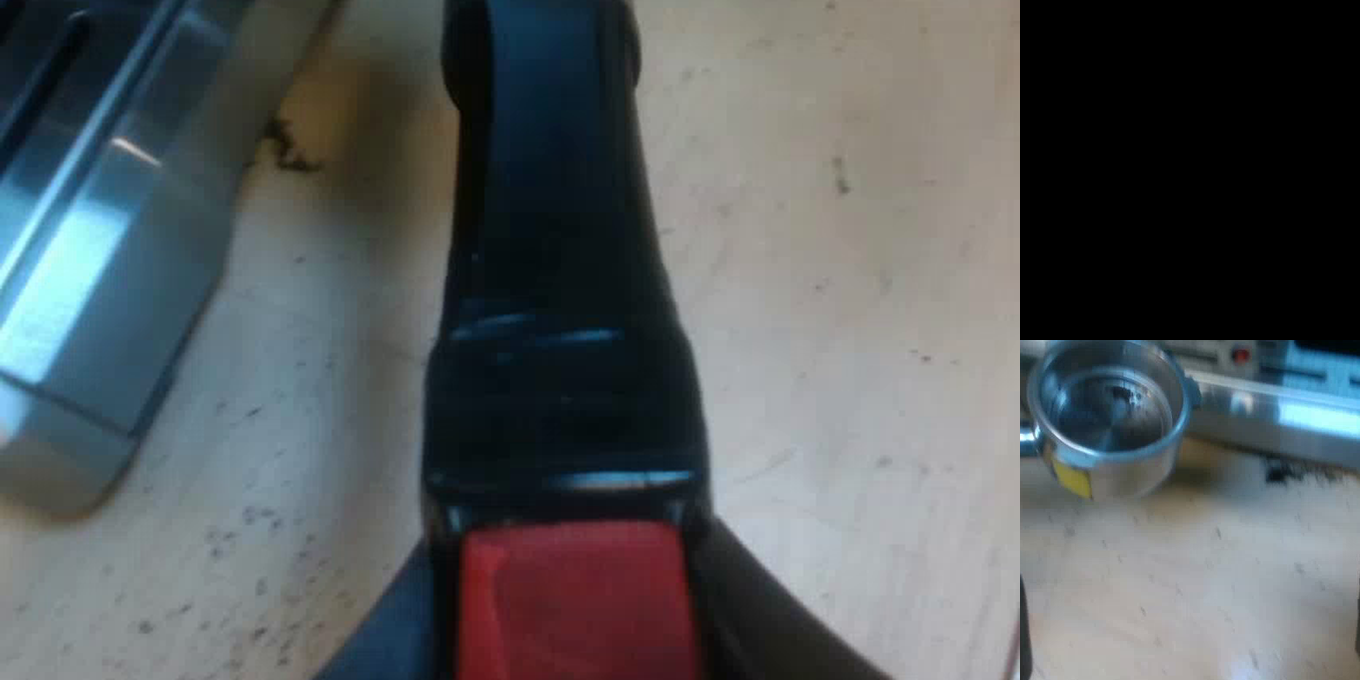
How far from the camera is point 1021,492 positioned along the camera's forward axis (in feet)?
1.175

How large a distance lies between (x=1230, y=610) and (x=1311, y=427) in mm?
114

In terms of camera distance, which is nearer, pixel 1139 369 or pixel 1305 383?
pixel 1139 369

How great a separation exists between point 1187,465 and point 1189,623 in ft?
0.334

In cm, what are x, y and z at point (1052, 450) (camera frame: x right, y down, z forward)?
(-5.3, -2.3, 20.6)

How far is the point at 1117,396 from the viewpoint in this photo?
0.240 metres

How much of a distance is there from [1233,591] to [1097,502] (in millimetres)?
106

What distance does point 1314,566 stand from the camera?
1.029 ft

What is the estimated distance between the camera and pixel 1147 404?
0.240 meters

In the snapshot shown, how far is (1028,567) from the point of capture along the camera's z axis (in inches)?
13.38

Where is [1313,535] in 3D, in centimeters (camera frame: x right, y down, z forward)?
(7.4, 1.5, 32.0)

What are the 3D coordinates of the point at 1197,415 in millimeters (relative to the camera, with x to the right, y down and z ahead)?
(5, -55, 305)

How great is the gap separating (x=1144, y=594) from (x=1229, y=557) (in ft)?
0.185

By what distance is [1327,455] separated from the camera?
30.6 cm

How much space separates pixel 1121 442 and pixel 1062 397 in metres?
0.032

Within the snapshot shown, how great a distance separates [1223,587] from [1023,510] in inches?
5.64

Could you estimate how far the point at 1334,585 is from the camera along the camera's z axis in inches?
12.15

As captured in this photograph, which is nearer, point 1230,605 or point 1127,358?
point 1127,358

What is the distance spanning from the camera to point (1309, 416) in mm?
285

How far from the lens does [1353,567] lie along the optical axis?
310 mm

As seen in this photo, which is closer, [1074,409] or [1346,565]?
[1074,409]

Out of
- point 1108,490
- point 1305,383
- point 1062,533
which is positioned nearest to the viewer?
point 1108,490

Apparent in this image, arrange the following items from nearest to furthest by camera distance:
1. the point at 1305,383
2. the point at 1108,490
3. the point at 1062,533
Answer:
the point at 1108,490
the point at 1305,383
the point at 1062,533
